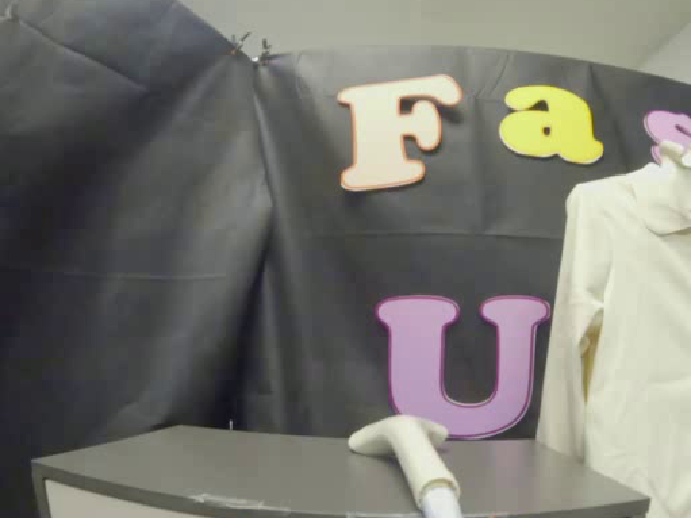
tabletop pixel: (258, 475)
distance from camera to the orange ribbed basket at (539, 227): not in this picture
